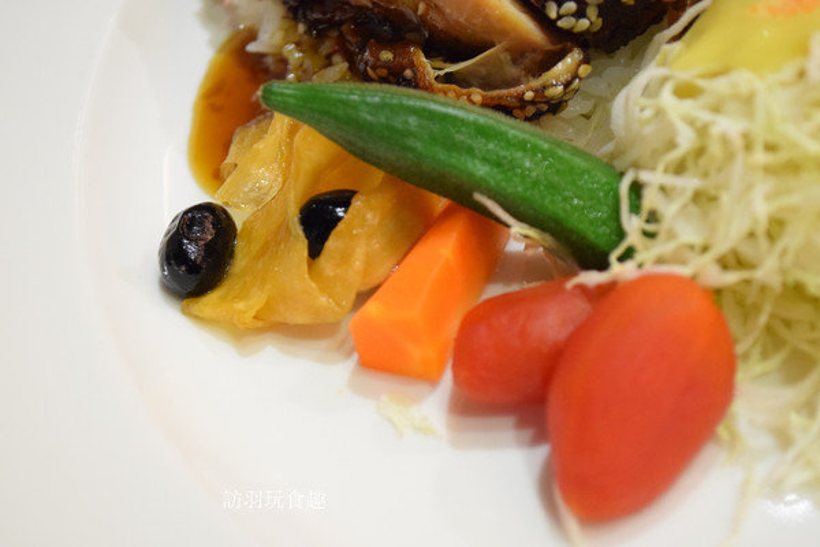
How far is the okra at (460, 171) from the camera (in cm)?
26.6
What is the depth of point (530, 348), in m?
0.24
